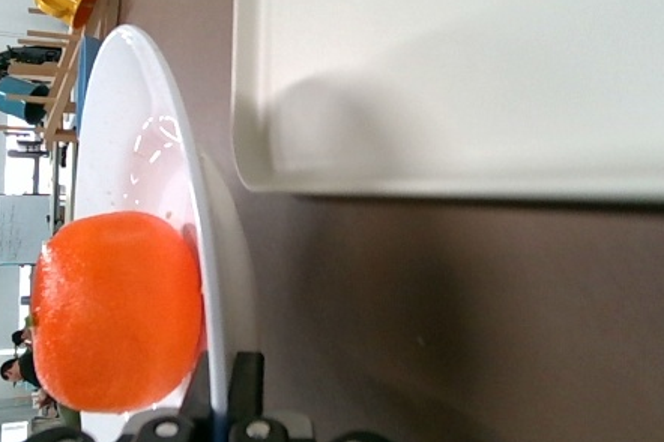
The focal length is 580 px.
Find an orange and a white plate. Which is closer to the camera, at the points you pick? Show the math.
Orange: pixel (114, 301), depth ≈ 17.3 cm
White plate: pixel (488, 5), depth ≈ 14.0 cm
Comparison: 14.0 < 17.3
Answer: white plate
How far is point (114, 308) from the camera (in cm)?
17.3
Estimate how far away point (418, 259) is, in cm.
16.7
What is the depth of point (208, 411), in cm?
12.9
